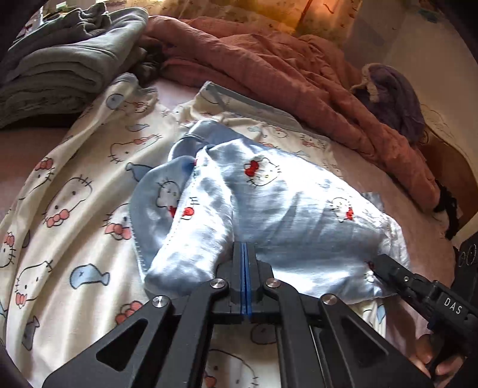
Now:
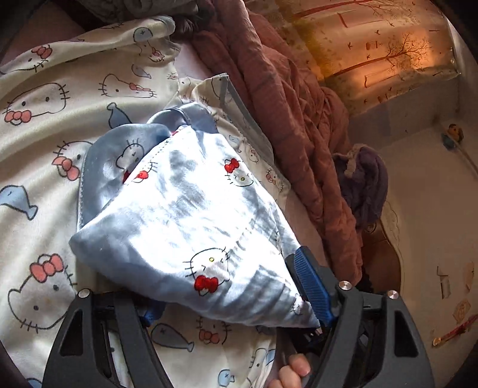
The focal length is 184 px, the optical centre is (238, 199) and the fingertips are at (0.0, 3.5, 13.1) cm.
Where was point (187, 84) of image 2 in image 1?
[181, 110]
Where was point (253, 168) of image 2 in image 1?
[286, 143]
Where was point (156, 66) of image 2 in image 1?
[146, 113]
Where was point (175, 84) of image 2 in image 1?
[171, 118]
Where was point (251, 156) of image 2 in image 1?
[279, 133]
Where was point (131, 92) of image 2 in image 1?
[138, 146]
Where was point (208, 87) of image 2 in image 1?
[201, 101]
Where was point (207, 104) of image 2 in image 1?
[211, 115]
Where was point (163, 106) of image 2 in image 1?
[173, 140]
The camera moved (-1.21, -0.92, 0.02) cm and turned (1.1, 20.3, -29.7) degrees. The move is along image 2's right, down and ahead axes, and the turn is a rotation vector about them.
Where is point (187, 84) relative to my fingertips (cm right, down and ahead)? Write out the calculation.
Same point in image 1: (181, 110)
Lens distortion: too large to triangulate
Estimated depth ≈ 17.6 cm
Right of the camera ≈ -5.9 cm
Down from the camera ≈ -13.3 cm
From the fingertips = (right, down, depth) − fingertips = (-5.9, -13.3, 17.6) − (0.0, 3.5, 13.1) = (-5.9, -16.8, 4.5) cm
Between the fingers? no
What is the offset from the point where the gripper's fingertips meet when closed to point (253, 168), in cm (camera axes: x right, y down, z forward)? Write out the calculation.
Same point in image 1: (286, 143)
Lens distortion: too large to triangulate
Estimated depth ≈ 28.3 cm
Right of the camera = (x − centre x) × depth / focal length = (253 − 238) × 28.3 / 184 = 2.3 cm
Down from the camera = (y − centre y) × depth / focal length = (168 − 199) × 28.3 / 184 = -4.8 cm
From the fingertips = (right, down, depth) − fingertips = (2.3, -4.8, 28.3) − (0.0, 3.5, 13.1) = (2.3, -8.3, 15.2) cm
Between the fingers? no
